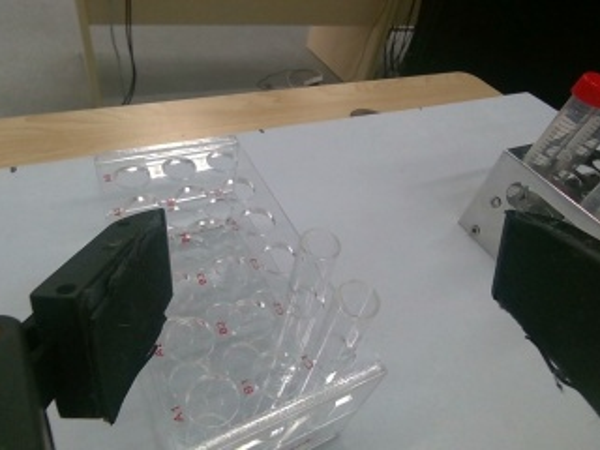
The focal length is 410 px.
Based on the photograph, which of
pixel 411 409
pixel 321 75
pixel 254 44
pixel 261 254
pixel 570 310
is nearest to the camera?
pixel 570 310

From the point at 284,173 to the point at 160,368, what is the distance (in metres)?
0.22

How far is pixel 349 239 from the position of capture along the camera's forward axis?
0.30m

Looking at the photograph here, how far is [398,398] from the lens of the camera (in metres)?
0.22

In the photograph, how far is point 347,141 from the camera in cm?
39.1

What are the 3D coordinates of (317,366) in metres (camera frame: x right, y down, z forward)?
(0.007, 0.052, 0.150)

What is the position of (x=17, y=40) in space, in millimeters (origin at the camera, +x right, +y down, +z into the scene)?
(-1288, -844, 1812)

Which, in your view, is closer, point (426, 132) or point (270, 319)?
point (270, 319)

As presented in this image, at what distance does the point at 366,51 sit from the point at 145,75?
3.238 feet

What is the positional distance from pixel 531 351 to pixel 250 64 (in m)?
2.03

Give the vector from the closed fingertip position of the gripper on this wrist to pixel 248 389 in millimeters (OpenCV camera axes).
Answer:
(-25, 55, 29)

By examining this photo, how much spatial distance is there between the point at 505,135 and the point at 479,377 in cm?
31.3

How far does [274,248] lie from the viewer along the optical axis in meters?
0.19

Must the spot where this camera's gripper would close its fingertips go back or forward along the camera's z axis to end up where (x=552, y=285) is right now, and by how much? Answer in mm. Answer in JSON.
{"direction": "back", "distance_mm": 29}

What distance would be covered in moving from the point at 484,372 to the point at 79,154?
34.6 centimetres

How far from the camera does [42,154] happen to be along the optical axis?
333 millimetres

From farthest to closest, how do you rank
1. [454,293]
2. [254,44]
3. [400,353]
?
[254,44] → [454,293] → [400,353]

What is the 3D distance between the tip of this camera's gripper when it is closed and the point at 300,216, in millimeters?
195

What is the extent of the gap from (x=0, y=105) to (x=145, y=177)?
1.67 m

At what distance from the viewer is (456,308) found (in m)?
0.27

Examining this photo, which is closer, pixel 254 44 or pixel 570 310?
pixel 570 310

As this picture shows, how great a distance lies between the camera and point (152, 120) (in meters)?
0.40

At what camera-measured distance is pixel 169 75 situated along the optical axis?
5.970 ft

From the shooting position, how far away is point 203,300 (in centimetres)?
16.1

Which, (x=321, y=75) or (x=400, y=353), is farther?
(x=321, y=75)

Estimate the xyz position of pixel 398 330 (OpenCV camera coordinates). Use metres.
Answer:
(0.060, 0.065, 0.251)

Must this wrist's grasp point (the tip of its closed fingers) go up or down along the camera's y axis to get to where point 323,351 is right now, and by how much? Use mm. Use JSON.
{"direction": "down", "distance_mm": 46}
